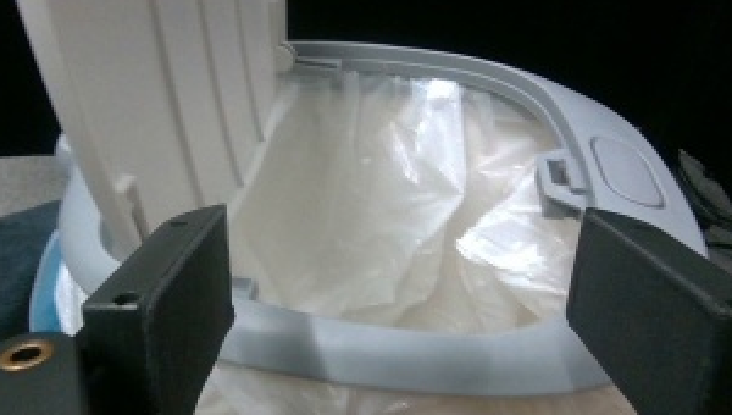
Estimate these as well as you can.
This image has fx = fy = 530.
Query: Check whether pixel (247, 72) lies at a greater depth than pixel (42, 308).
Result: Yep
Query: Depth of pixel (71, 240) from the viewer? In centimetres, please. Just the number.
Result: 14.8
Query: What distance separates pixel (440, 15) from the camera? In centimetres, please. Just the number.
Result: 126.6
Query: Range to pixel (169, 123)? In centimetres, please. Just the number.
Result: 15.6
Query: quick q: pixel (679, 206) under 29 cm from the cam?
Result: Yep
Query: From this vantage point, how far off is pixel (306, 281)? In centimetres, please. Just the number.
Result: 32.5
